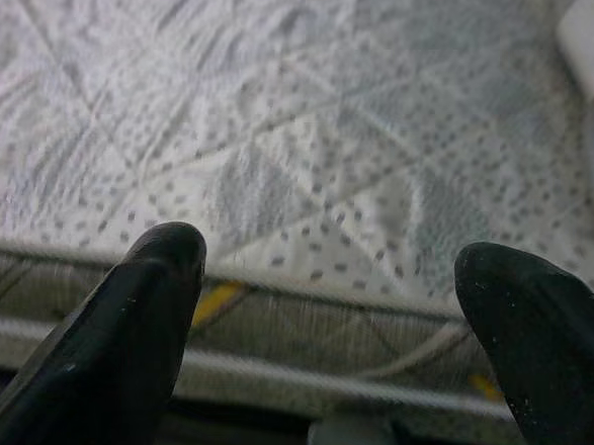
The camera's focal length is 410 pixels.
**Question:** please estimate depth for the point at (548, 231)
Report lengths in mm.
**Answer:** 291

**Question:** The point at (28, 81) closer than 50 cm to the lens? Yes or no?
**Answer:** Yes.

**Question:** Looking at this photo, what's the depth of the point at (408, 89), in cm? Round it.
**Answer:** 39

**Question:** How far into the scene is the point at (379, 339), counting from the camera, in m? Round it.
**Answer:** 0.26

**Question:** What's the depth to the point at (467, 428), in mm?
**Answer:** 315

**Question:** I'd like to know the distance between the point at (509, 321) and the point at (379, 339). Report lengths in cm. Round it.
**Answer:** 19

